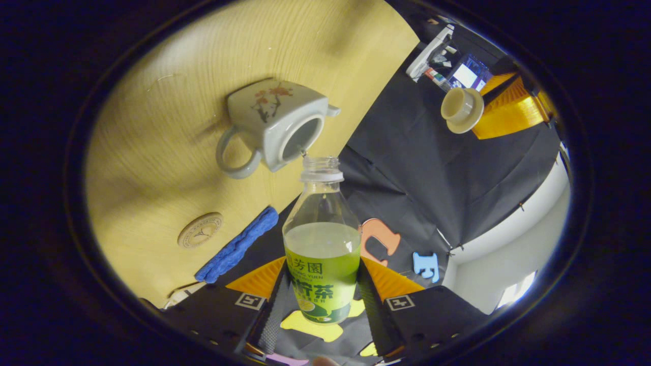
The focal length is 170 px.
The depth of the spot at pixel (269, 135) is 6.7 centimeters.
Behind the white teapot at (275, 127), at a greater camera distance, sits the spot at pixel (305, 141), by 4.5 centimeters.
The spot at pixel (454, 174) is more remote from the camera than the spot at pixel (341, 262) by 67.3 centimeters.
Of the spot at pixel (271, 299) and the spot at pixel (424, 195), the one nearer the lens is the spot at pixel (271, 299).
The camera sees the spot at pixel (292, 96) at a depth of 7.3 centimeters.
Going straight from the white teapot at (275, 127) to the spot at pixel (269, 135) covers 0.5 centimeters.
